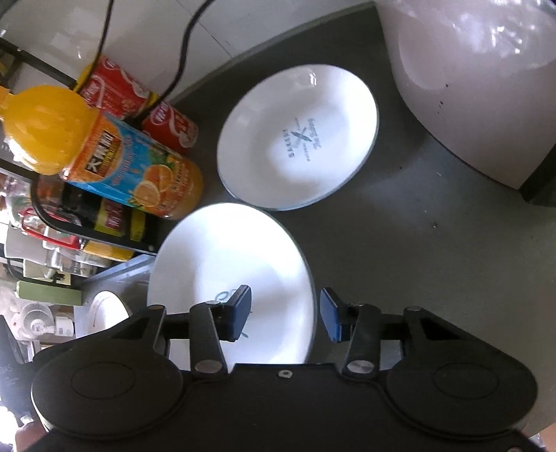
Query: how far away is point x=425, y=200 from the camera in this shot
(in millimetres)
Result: 195
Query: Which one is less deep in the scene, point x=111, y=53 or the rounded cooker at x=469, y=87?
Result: rounded cooker at x=469, y=87
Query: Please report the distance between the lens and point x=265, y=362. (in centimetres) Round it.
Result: 22
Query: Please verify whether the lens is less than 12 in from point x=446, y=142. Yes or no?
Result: Yes.
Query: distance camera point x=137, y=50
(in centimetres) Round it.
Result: 22
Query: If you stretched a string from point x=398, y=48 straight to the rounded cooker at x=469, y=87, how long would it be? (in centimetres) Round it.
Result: 7
